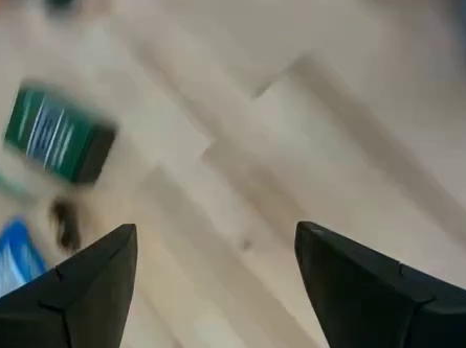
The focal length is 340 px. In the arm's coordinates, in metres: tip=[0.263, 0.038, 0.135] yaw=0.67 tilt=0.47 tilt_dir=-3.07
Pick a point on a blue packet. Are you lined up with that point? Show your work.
Blue packet: at (13, 263)
Going straight down, the gripper lands at: (286, 191)
Offset right in the picture ≈ -0.233 m
Offset up in the picture ≈ -0.075 m
Picture right, in the arm's axes = (cos(yaw), sin(yaw)) = (cos(0.67), sin(0.67)) = (0.784, 0.621)
Picture up, in the arm's axes = (-sin(yaw), cos(yaw)) = (-0.621, 0.784)
Move = offset right × picture right + offset up × picture up = -0.233 × (0.784, 0.621) + (-0.075) × (-0.621, 0.784) = (-0.136, -0.203) m
New position = tip + move = (0.263, 0.038) + (-0.136, -0.203) = (0.127, -0.165) m
Length of the move = √((-0.136)² + (-0.203)²) = 0.244 m
Lined up (within 0.02 m)? 0.244 ≥ 0.02, so no
